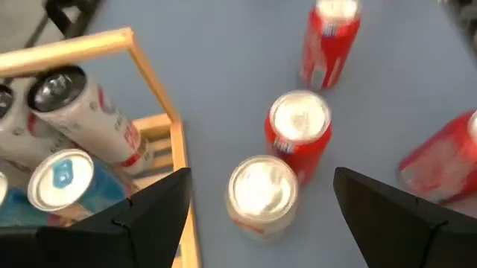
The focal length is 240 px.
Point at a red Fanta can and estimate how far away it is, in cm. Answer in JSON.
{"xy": [335, 15], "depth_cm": 29.4}
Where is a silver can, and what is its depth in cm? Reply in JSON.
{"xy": [262, 190], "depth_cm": 21.2}
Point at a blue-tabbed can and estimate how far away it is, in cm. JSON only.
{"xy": [75, 186], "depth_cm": 20.0}
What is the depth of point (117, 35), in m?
0.235
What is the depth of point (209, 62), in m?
0.469
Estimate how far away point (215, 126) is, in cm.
39.4
